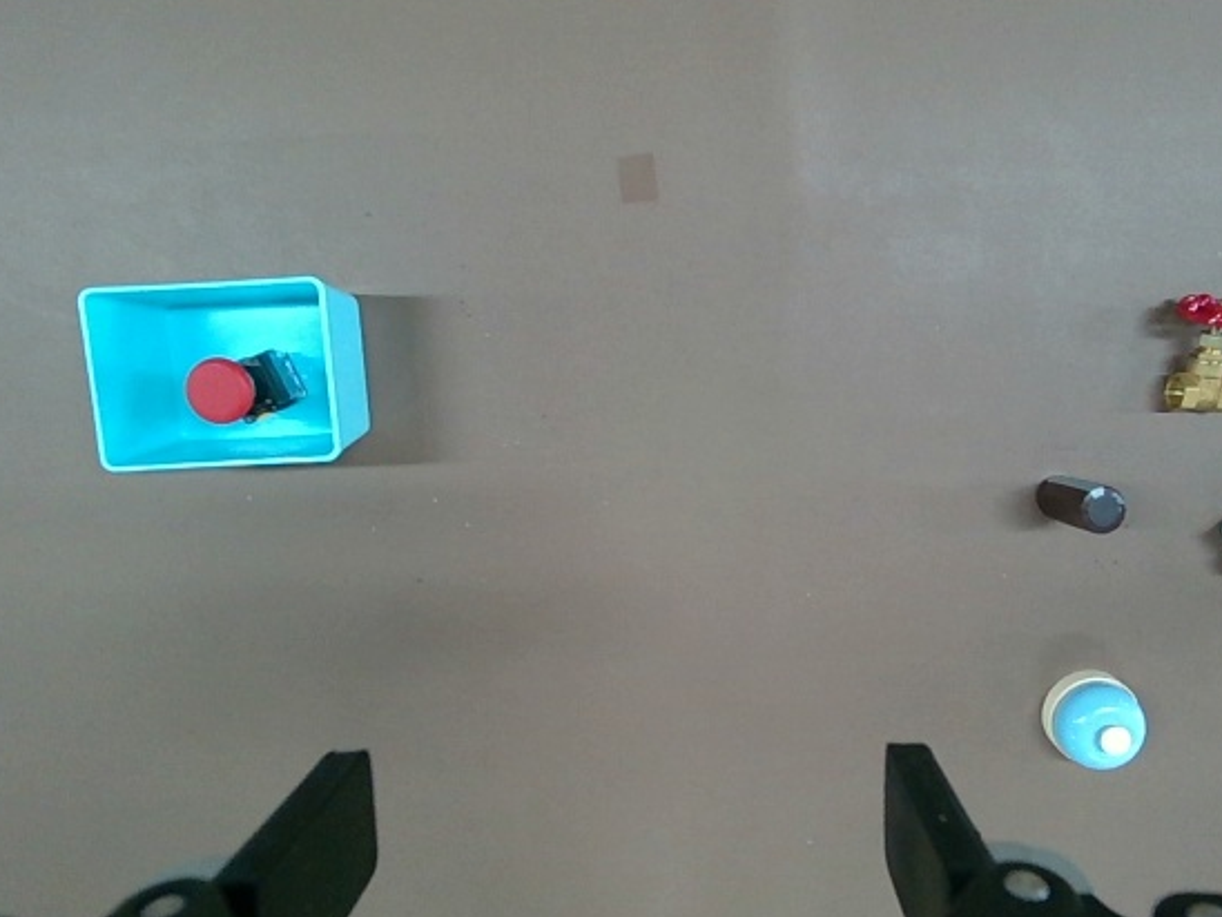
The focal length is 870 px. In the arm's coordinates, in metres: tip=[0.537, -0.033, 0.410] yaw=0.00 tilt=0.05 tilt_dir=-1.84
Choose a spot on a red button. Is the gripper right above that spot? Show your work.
Red button: at (219, 384)
Where the gripper would land: (682, 449)
Error right in the picture ≈ -0.266 m
Error up in the picture ≈ 0.053 m
Picture right, in the arm's axes = (cos(yaw), sin(yaw)) = (cos(0.00), sin(0.00)) = (1.000, 0.000)
Picture up, in the arm's axes = (-sin(yaw), cos(yaw)) = (0.000, 1.000)
Move = error right × picture right + error up × picture up = -0.266 × (1.000, 0.000) + 0.053 × (0.000, 1.000) = (-0.266, 0.053) m
Target = tip + move = (0.537, -0.033) + (-0.266, 0.053) = (0.271, 0.020) m
Length of the move = √((-0.266)² + 0.053²) = 0.271 m
Lined up (within 0.02 m)? 0.271 ≥ 0.02, so no
